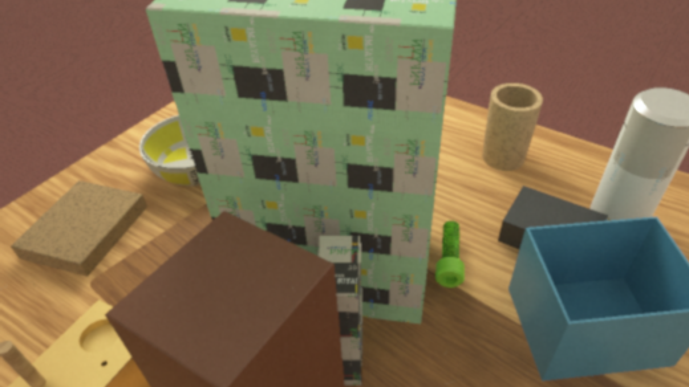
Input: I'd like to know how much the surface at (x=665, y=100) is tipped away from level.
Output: 0°
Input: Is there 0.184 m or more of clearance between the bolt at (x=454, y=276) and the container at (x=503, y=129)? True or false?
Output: False
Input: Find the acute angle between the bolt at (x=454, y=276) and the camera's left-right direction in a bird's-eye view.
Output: 81°
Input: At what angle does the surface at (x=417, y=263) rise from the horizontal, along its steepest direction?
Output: 90°
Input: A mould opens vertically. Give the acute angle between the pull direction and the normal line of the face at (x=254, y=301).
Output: 0°
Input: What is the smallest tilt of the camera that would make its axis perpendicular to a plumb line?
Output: 42°
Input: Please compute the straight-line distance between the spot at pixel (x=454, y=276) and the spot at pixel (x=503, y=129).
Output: 0.171 m
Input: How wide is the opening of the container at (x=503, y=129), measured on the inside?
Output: 0.041 m
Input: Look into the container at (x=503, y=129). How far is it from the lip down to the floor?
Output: 0.072 m
